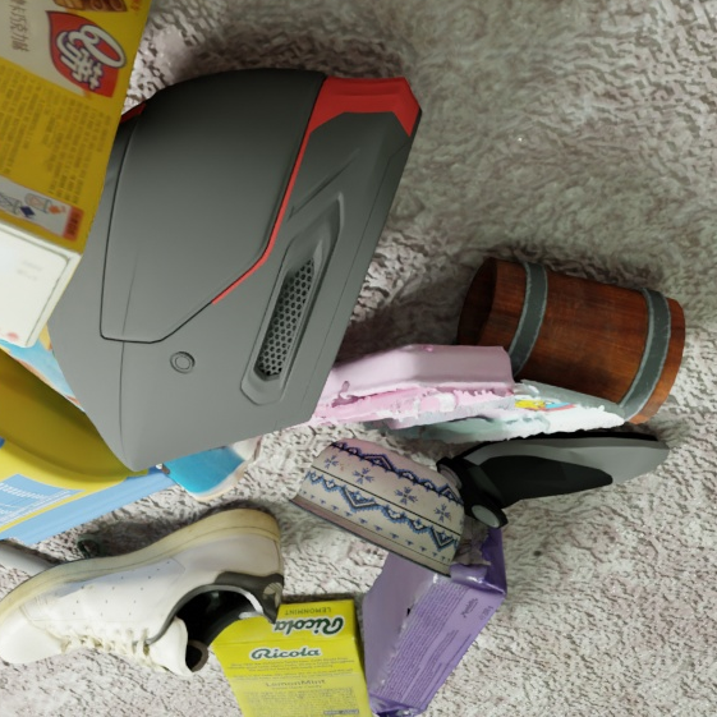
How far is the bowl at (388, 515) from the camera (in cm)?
77.6
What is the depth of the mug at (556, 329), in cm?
71.9
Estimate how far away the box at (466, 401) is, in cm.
71.8
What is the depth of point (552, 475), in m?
0.773
